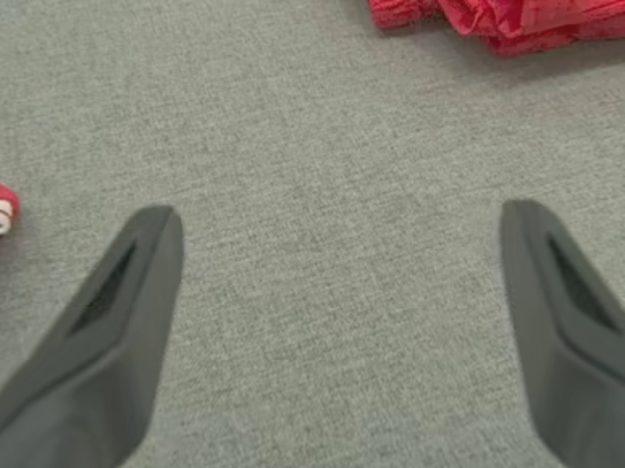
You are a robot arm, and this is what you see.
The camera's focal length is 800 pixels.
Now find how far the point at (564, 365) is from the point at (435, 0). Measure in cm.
22.7 cm

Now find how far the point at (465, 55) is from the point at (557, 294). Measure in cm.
21.2 cm

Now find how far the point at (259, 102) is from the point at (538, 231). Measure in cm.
18.2 cm

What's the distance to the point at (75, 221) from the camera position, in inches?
9.1 in

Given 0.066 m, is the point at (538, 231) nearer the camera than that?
Nope

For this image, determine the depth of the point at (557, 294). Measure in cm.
8.7 cm

